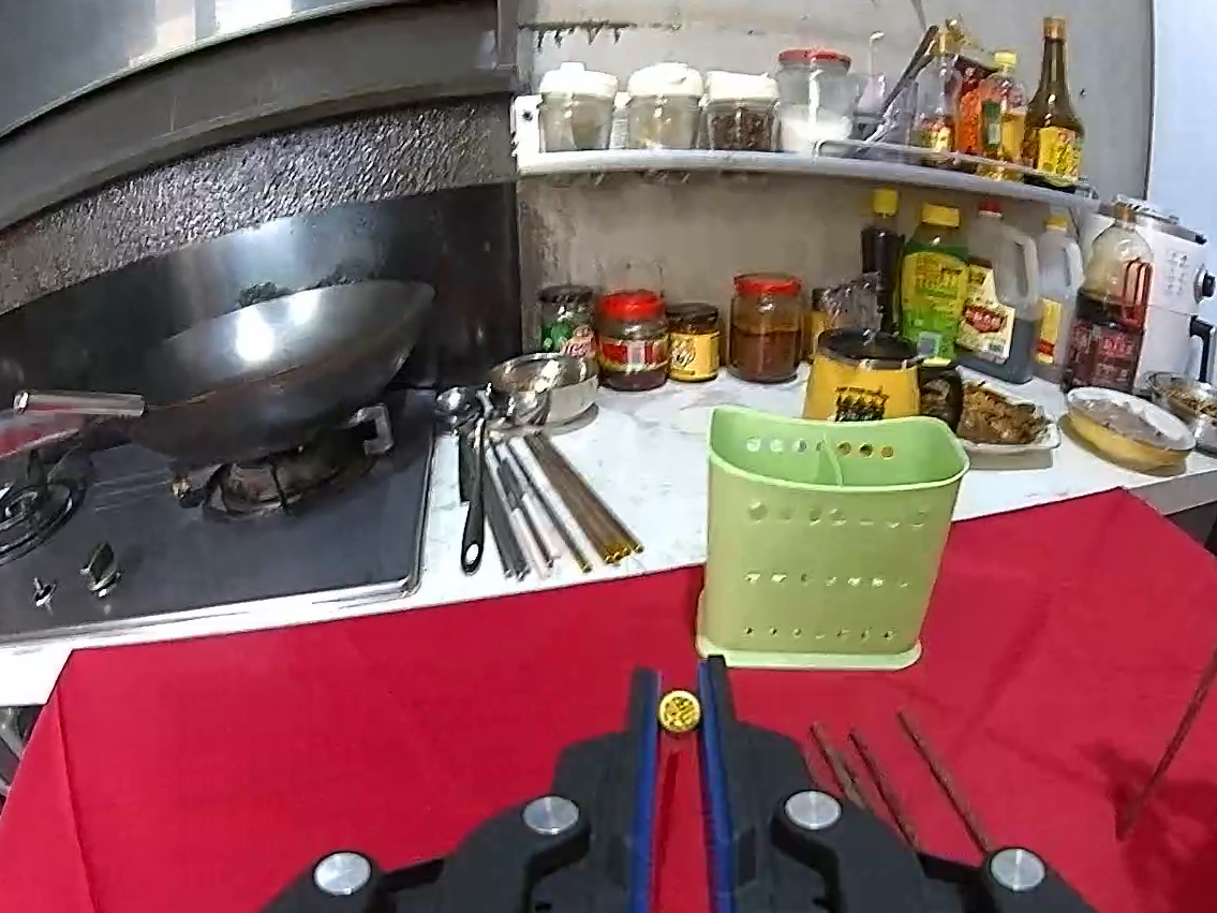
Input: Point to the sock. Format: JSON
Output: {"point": null}
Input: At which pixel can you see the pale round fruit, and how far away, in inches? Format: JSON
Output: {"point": null, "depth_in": null}
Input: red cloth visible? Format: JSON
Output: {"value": true}
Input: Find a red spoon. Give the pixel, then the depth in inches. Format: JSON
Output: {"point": null, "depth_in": null}
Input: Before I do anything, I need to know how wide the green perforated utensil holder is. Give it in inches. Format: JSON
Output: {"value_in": 5.2}
